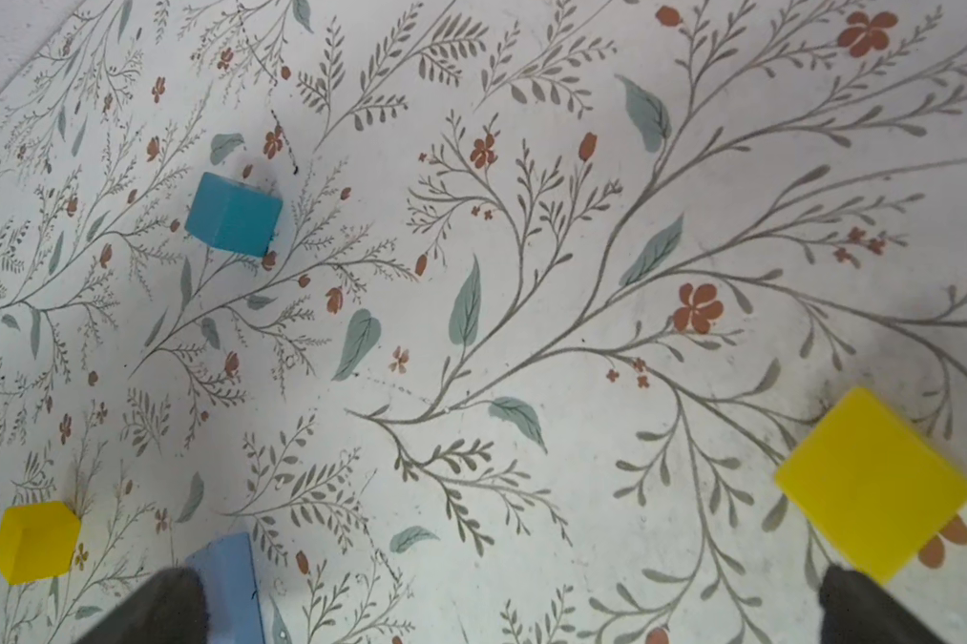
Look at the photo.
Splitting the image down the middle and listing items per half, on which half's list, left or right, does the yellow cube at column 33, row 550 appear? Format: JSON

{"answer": "left"}

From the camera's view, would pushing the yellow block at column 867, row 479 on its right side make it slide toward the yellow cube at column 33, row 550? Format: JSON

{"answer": "yes"}

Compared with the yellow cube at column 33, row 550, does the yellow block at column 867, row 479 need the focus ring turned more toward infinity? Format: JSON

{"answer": "no"}

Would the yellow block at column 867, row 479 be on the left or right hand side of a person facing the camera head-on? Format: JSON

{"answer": "left"}

